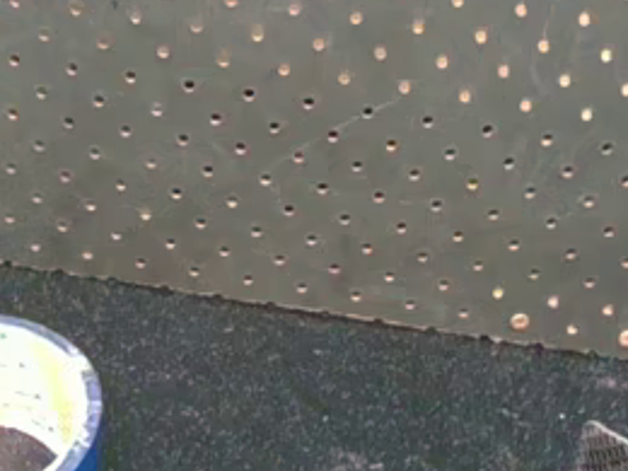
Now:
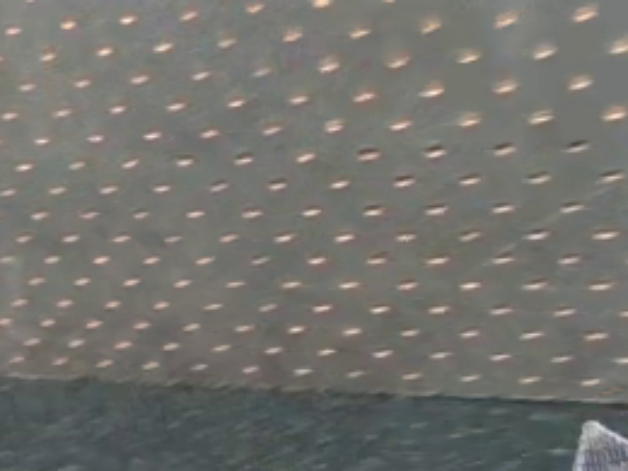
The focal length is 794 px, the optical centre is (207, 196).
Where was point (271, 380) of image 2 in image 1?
[55, 262]
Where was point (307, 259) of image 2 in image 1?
[116, 130]
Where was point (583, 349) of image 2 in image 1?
[353, 261]
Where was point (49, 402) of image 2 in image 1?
out of view
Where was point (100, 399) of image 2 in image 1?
out of view
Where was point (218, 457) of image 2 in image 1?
out of view
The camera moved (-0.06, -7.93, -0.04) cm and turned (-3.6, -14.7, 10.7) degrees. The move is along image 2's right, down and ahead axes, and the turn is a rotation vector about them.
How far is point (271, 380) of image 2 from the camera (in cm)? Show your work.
Match in image 1: (55, 262)
Lens distortion: small
With the camera's turn undone = (55, 262) rotated by (3.6, 14.7, -10.7) degrees = (270, 219)
Parallax in y = 219 − 380 = -161 px
Pixels from centre = 219 − 196 = 23 px
Depth = (focal length × move down − pixels from centre × move ahead) ÷ parallax = (794 × (-7.93) − 23 × (-0.04)) ÷ (-161) = (-6296.42 − (-0.92)) ÷ (-161) = -6295.5 ÷ (-161) = 39.1 cm
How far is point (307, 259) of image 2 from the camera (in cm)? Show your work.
Match in image 1: (116, 130)
Lens distortion: small
With the camera's turn undone = (116, 130) rotated by (3.6, 14.7, -10.7) degrees = (304, 78)
Parallax in y = 78 − 259 = -181 px
Pixels from centre = 78 − 196 = -118 px
Depth = (focal length × move down − pixels from centre × move ahead) ÷ parallax = (794 × (-7.93) − (-118) × (-0.04)) ÷ (-181) = (-6296.42 − 4.72) ÷ (-181) = -6301.14 ÷ (-181) = 34.8 cm
